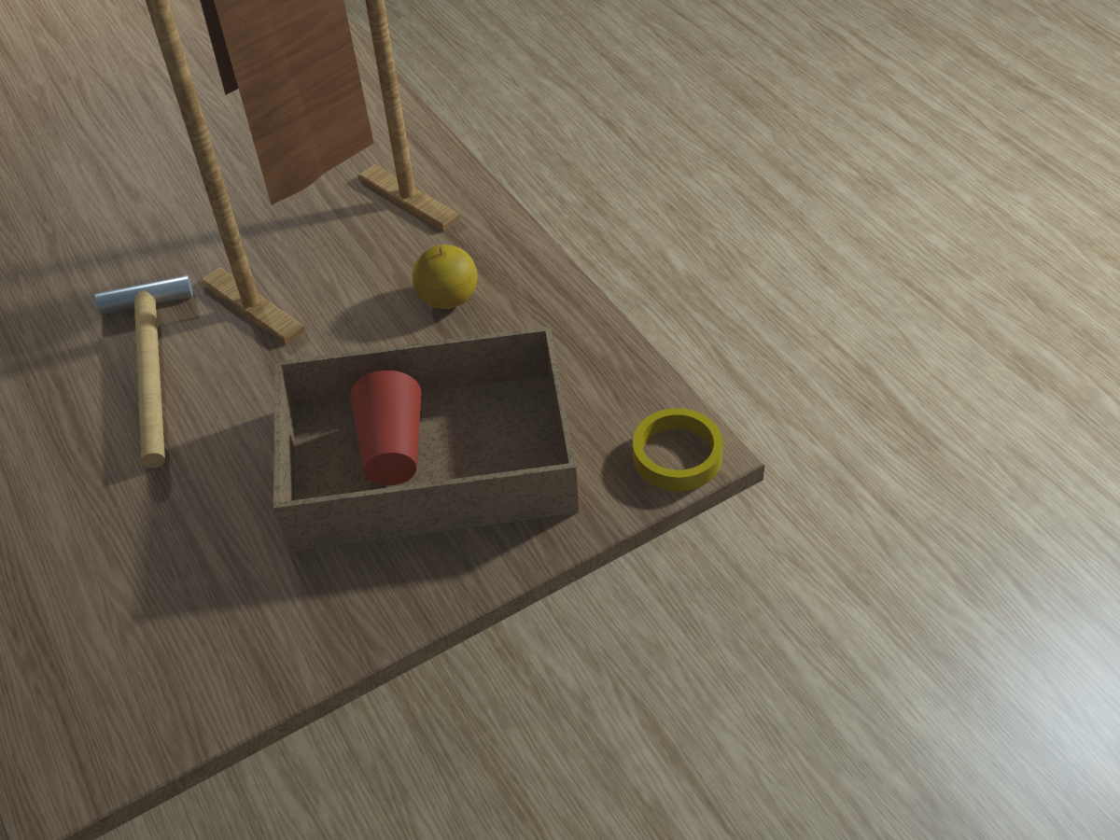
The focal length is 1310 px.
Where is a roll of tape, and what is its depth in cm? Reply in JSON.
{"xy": [683, 423], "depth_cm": 141.0}
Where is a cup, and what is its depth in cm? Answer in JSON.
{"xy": [387, 425], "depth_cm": 134.7}
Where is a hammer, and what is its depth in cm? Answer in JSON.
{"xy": [147, 353], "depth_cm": 149.7}
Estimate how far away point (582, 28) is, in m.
3.10
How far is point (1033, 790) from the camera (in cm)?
181.7
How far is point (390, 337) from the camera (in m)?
1.53
